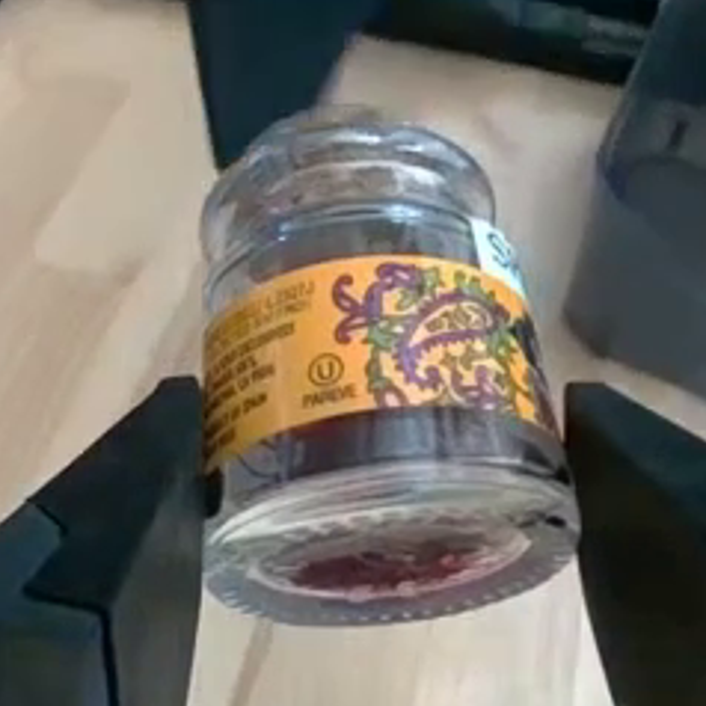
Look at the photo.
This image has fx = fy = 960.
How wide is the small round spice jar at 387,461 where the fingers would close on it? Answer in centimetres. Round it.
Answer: I'd put it at 4 centimetres.
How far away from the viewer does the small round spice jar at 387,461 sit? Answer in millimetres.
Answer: Approximately 91 millimetres.
